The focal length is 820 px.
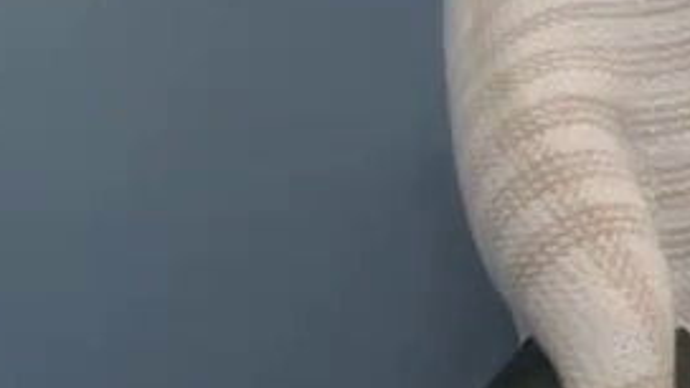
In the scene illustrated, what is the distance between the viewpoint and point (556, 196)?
0.10m

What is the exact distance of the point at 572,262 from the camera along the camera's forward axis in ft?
0.31

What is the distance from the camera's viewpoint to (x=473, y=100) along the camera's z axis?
120 mm

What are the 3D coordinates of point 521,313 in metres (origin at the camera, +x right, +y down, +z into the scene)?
(0.021, 0.015, 0.099)

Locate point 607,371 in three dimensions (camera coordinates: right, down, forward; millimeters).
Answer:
(28, 19, 85)

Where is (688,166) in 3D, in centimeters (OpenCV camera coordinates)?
(5.3, -0.5, 12.2)

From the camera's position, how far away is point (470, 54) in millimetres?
126

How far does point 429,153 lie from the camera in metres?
0.16

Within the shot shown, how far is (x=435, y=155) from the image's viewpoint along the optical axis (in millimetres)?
161

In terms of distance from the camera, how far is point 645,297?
9.3 centimetres

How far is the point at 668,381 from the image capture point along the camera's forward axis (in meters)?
0.09

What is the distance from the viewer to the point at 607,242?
9.7cm
